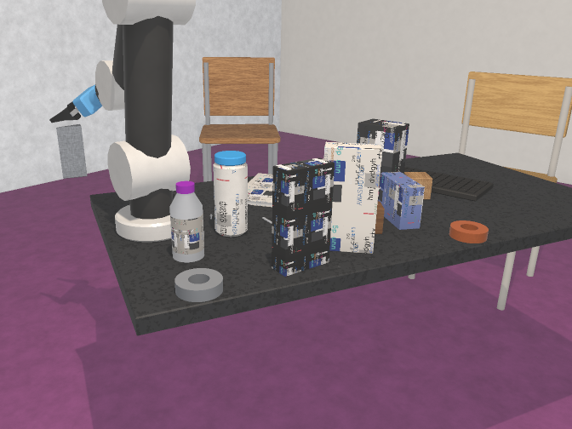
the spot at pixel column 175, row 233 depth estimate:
83.5 cm
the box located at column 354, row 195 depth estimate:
86.5 cm
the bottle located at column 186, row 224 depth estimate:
82.5 cm
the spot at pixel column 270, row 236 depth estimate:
96.2 cm
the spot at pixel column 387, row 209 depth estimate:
105.1 cm
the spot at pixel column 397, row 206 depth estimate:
100.4 cm
